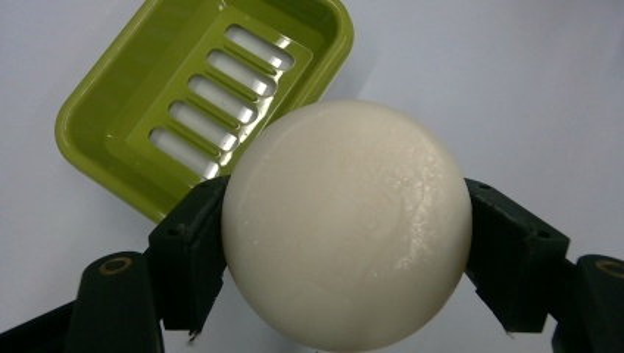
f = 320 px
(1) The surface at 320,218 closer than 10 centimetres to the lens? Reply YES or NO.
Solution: YES
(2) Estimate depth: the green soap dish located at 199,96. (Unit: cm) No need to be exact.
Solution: roughly 17 centimetres
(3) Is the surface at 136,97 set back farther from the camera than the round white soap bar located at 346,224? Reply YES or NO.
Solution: YES
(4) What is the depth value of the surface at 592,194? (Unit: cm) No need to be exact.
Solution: roughly 17 centimetres
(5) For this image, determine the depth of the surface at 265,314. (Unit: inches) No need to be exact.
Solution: roughly 3 inches
